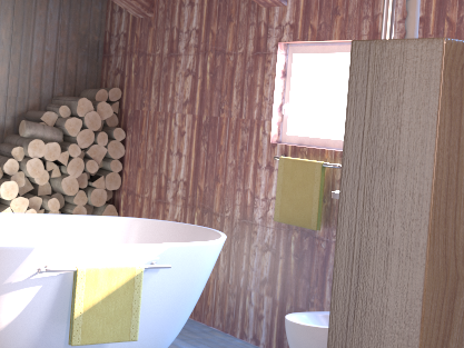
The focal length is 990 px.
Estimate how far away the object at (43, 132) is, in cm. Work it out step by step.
Endpoints: (18, 127), (63, 137)
Actual size: about 32.3 cm
Apparent size = sqrt((63 - 18)^2 + (137 - 127)^2) = 46 px
Depth = focal length * actual size / apparent size = 990 * 32.3 / 46 = 695.2 cm
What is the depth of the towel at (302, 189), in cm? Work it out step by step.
Endpoints: (300, 158), (300, 227)
Actual size: about 37.0 cm
Apparent size = 227 - 158 = 69 px
Depth = focal length * actual size / apparent size = 990 * 37.0 / 69 = 530.9 cm
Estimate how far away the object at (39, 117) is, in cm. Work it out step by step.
Endpoints: (26, 111), (56, 120)
Actual size: about 22.8 cm
Apparent size = sqrt((56 - 26)^2 + (120 - 111)^2) = 31 px
Depth = focal length * actual size / apparent size = 990 * 22.8 / 31 = 728.1 cm
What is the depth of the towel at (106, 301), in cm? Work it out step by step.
Endpoints: (106, 267), (106, 343)
Actual size: about 35.6 cm
Apparent size = 343 - 267 = 76 px
Depth = focal length * actual size / apparent size = 990 * 35.6 / 76 = 463.7 cm
